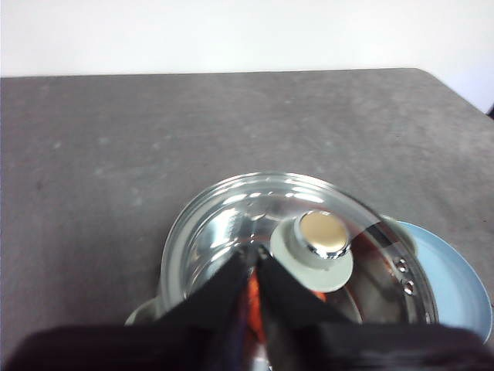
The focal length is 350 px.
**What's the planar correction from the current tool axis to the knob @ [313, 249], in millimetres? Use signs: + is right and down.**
(44, 60)

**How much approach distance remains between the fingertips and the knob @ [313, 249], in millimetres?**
107

